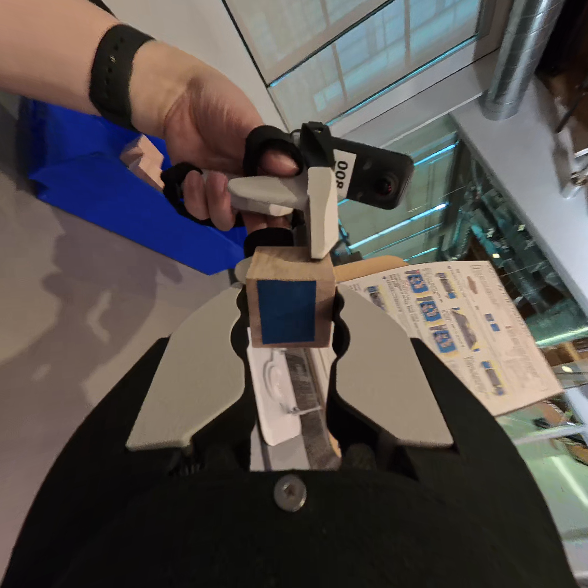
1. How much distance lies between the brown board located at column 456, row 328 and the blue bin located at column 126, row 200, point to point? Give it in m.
I get 0.53 m.
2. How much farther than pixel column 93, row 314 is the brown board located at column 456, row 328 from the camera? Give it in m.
0.20 m.
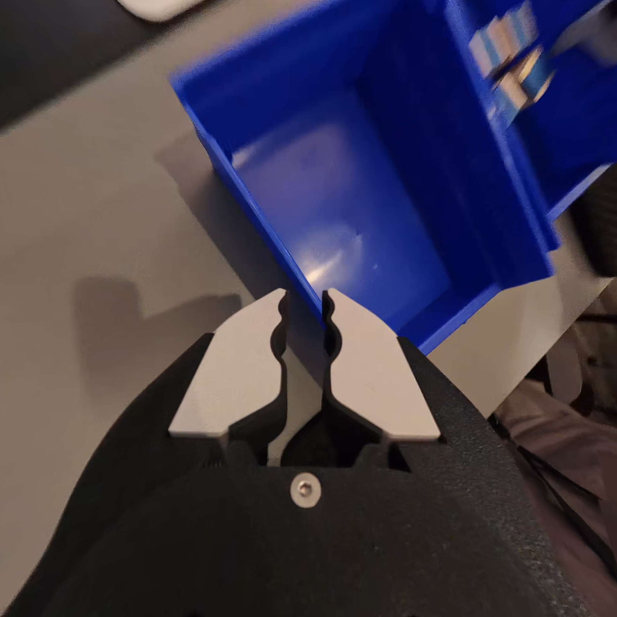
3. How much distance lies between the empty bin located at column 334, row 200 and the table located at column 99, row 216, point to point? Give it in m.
I get 0.23 m.
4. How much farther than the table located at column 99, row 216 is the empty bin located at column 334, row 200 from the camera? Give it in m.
0.06 m.
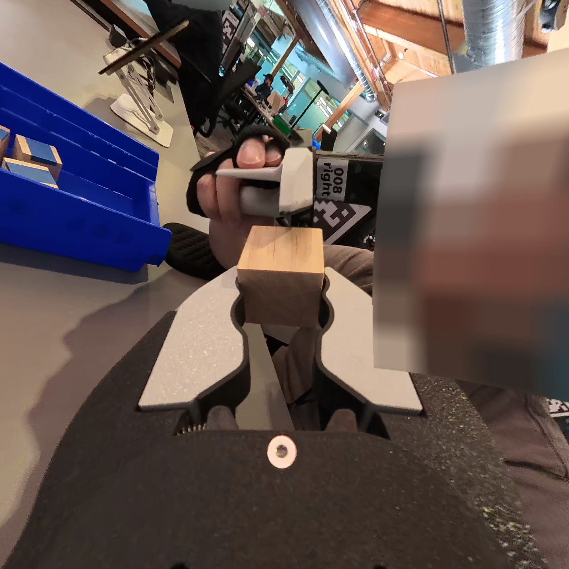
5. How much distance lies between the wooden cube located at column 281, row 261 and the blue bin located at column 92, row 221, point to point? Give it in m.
I get 0.27 m.
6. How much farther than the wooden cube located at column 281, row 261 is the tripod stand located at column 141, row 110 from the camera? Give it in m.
0.61 m.
